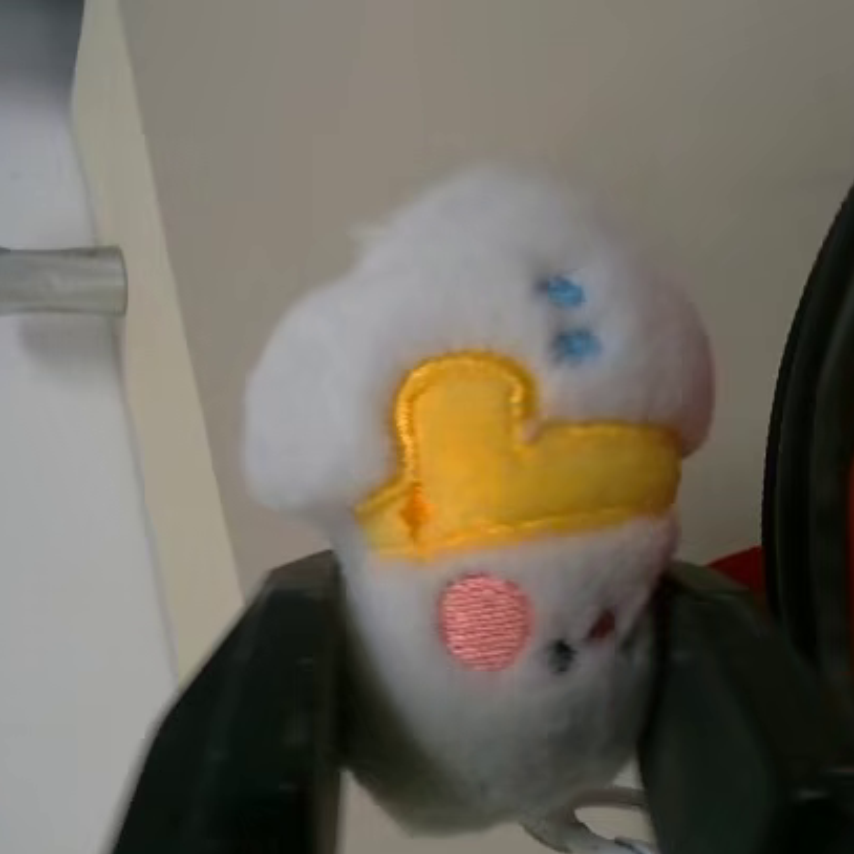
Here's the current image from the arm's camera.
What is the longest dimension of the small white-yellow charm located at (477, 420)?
6.6 cm
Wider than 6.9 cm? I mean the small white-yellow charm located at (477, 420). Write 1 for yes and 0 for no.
0
